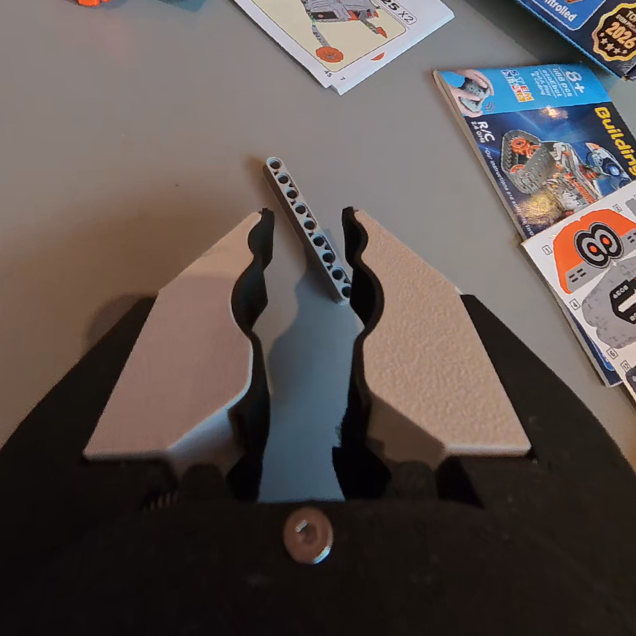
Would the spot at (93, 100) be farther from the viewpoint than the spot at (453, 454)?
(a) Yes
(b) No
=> a
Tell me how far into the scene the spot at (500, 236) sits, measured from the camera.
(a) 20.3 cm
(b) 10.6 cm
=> a
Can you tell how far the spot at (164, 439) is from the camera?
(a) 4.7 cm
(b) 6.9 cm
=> b
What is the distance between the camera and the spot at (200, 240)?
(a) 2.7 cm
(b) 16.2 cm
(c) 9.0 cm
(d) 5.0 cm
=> b
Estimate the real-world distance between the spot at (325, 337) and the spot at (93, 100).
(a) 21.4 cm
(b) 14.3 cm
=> b
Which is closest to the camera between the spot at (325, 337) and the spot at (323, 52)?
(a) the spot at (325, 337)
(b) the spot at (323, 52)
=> a
